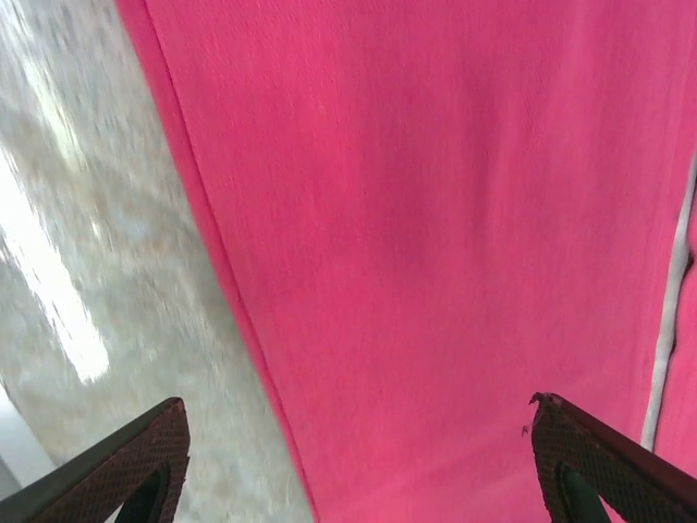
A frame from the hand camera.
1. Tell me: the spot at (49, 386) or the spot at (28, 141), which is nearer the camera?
The spot at (28, 141)
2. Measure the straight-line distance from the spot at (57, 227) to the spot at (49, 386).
2.2 inches
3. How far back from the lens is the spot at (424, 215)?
6.6 inches
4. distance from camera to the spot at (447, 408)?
8.1 inches
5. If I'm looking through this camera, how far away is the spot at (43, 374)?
5.5 inches
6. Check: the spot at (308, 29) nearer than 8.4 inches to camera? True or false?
True
